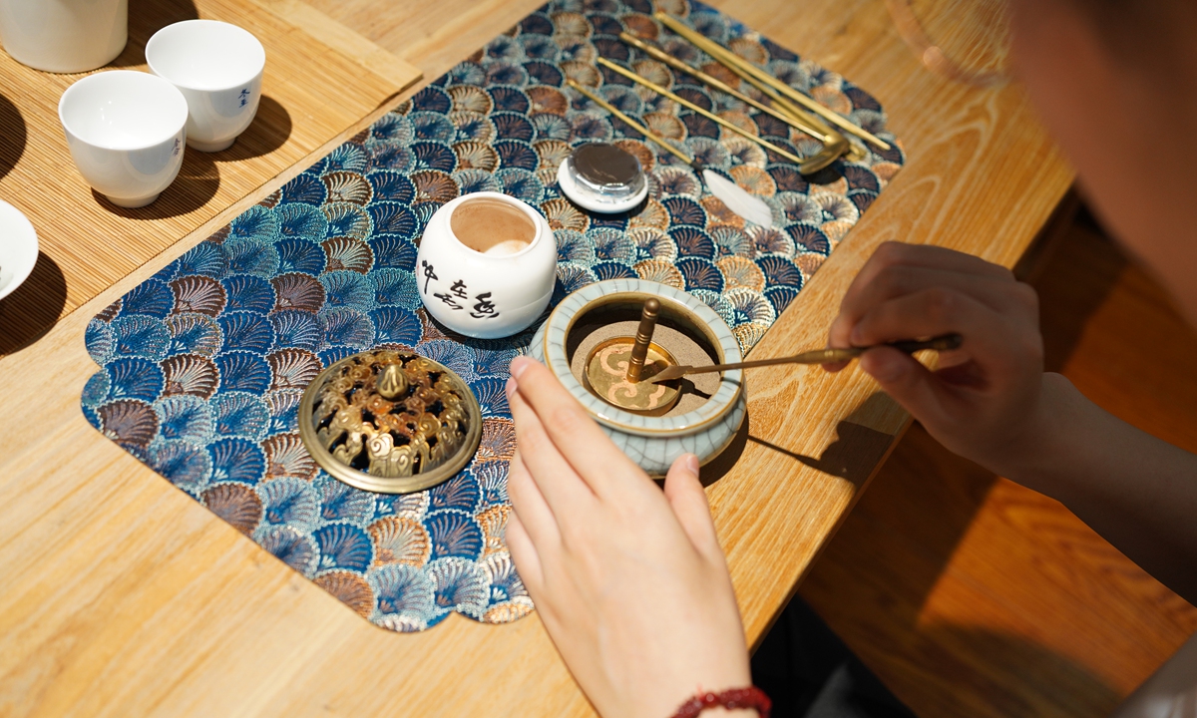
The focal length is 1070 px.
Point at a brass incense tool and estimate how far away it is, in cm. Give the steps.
Location: (815, 358)
Edge pixels: (645, 379), (959, 341)
Size in pixels = √((959 - 645)² + (379 - 341)²) = 316 px
True size ≈ 14.5 cm
Distance = focal length · true size / size in pixels = 1070 · 14.5 / 316 = 49.1 cm
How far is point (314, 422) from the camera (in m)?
0.517
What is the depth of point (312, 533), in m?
0.491
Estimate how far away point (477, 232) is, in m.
0.556
